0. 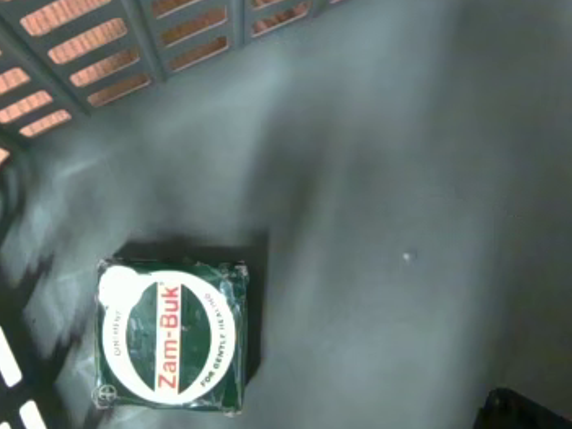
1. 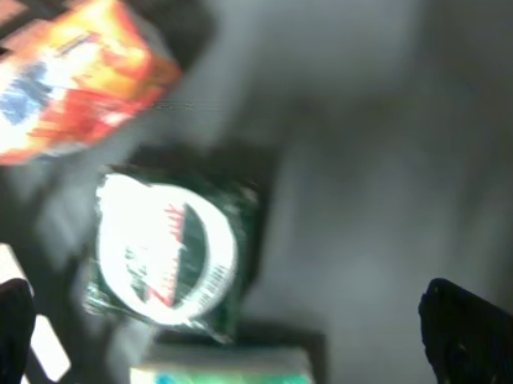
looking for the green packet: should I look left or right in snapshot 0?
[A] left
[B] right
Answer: [A] left
